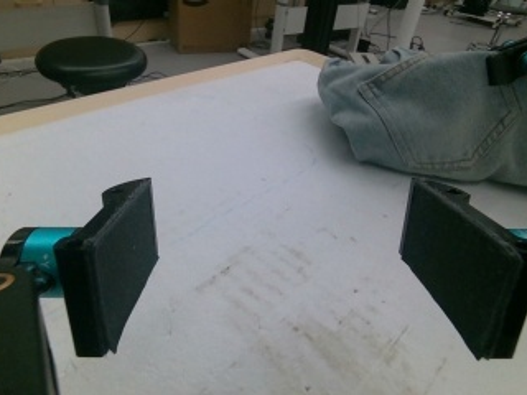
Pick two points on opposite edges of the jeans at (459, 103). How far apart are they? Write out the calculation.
Actual span ≈ 10.4 cm
Endpoints: (451, 178), (466, 52)
Span in pixels = √((466 − 451)² + (178 − 52)²) = 127 px
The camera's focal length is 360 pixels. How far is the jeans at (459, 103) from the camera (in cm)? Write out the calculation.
Depth = focal length × actual span / span in pixels = 360 × 10.4 / 127 = 29.5 cm
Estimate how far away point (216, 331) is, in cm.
18.8
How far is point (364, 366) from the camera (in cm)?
18.1
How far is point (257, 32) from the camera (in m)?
2.89
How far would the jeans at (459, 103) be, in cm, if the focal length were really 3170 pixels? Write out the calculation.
Depth = focal length × actual span / span in pixels = 3170 × 10.4 / 127 = 259.6 cm
